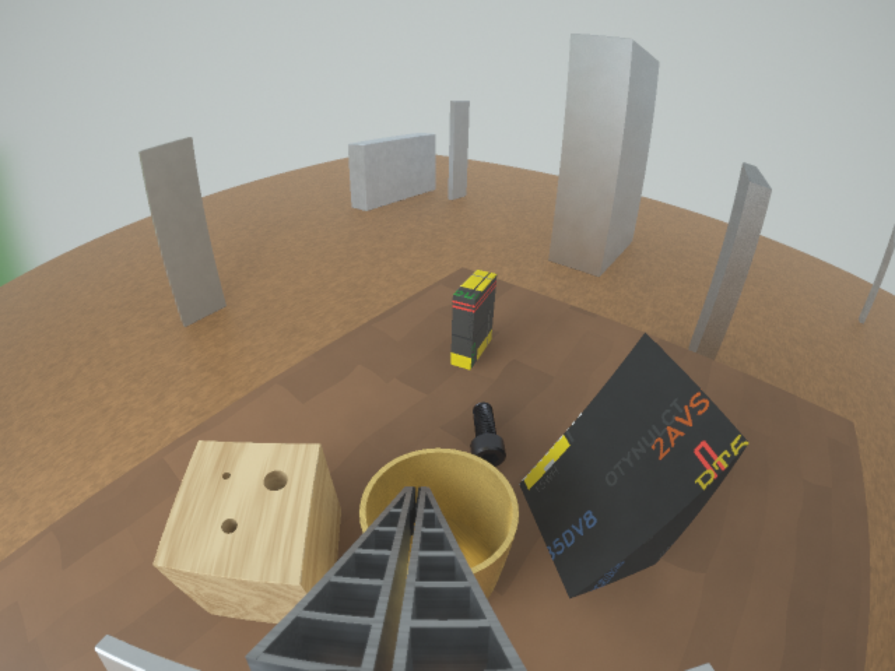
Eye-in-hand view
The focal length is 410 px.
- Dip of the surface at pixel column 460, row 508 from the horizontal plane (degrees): 88 deg
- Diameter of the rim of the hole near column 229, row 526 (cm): 0.9 centimeters
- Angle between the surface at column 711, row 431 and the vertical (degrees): 28 deg
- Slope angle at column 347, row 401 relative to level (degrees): 0 deg
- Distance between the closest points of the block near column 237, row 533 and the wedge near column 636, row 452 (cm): 12.4 centimeters
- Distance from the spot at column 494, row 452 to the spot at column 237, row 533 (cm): 17.4 centimeters
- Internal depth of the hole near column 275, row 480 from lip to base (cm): 1.4 centimeters
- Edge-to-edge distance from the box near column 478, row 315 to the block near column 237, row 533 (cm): 17.7 centimeters
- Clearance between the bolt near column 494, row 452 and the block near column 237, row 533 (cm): 9.6 centimeters
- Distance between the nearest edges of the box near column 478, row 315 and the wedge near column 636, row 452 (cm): 13.0 centimeters
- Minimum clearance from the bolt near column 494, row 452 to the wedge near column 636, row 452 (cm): 1.9 centimeters
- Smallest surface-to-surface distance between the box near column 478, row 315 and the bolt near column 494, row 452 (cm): 6.3 centimeters
